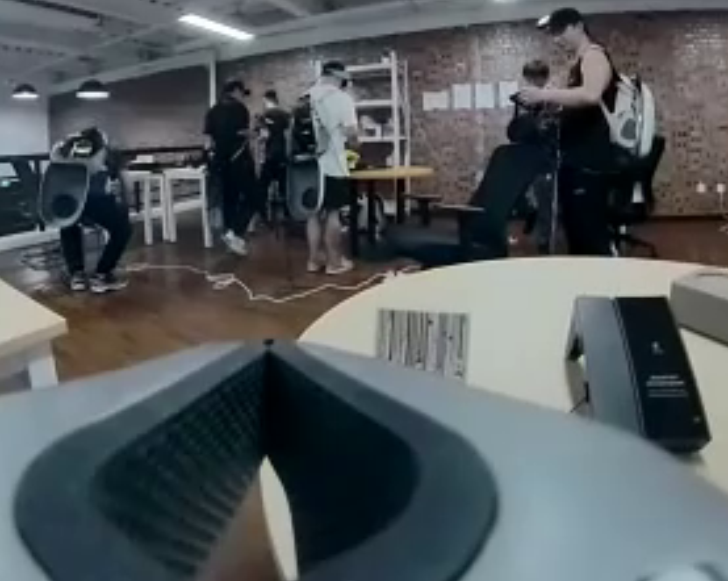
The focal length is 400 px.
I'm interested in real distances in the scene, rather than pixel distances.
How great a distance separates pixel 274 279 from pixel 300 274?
0.204 metres

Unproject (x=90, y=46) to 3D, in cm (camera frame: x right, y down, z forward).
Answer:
(-346.6, -293.4, 358.1)

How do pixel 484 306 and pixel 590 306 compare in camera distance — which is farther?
pixel 484 306

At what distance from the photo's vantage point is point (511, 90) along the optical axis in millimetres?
3965

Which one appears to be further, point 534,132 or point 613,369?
point 534,132

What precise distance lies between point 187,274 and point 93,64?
3.885 m

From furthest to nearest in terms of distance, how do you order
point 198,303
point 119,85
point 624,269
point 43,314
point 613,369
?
point 119,85, point 198,303, point 624,269, point 43,314, point 613,369

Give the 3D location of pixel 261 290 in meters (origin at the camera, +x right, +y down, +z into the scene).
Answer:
(-0.671, 0.017, 2.640)

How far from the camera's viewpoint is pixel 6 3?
223.0 cm

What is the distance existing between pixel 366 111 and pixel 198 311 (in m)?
3.130

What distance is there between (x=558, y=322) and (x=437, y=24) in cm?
439.8

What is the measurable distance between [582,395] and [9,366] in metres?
0.780

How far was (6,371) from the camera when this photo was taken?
0.484 m

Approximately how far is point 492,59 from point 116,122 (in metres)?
5.071

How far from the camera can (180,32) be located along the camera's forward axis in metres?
3.924

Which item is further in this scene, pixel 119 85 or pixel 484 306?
pixel 119 85

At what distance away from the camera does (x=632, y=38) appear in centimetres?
338.5

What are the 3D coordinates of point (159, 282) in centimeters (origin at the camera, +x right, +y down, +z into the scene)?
(-143.9, 0.9, 264.3)

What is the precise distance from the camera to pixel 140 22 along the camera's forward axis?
135.79 inches

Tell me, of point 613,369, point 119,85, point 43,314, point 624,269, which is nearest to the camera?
point 613,369

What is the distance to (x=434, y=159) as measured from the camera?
445.9cm

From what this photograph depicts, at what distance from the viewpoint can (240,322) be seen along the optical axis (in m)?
2.194

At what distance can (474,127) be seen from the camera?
13.842 feet
